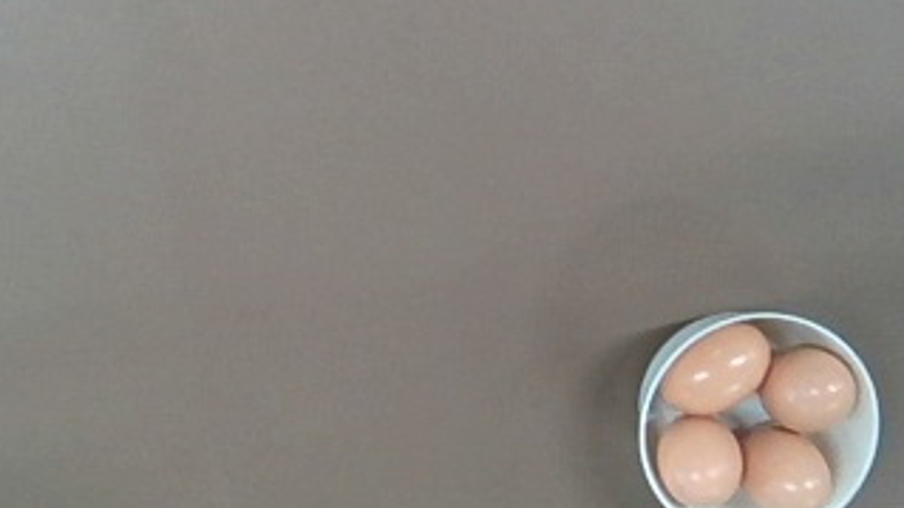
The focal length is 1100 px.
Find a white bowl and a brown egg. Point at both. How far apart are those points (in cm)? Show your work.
White bowl: at (848, 446), depth ≈ 54.7 cm
Brown egg: at (809, 390), depth ≈ 53.1 cm
Difference across the image ≈ 4.2 cm
Depth difference = 54.7 - 53.1 = 1.6 cm
Distance = sqrt(difference across the image^2 + depth difference^2) = sqrt(4.2^2 + 1.6^2) = 4.5 cm
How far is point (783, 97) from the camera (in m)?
0.562
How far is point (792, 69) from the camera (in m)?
0.560
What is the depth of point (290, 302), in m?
0.572
